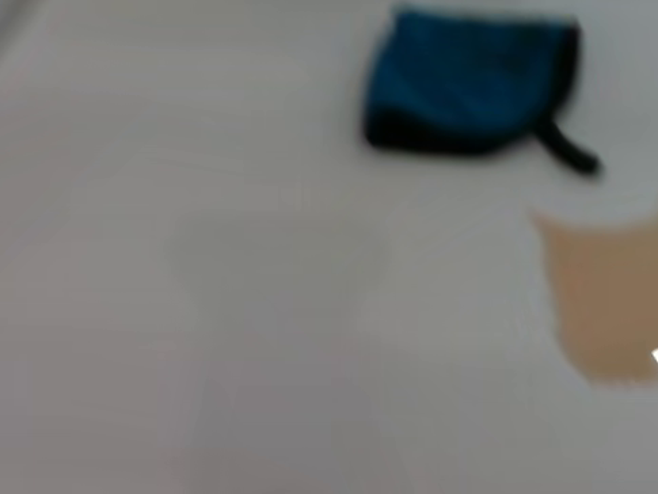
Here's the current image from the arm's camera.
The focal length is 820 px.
Depth-wise, the spot at x=341, y=124 exceeds the spot at x=387, y=269 by 7.9cm.
Depth-wise, the spot at x=61, y=297 exceeds the spot at x=125, y=451 by 6.1cm.
Depth-wise, the spot at x=45, y=217 exceeds the spot at x=433, y=449 by 10.0cm.
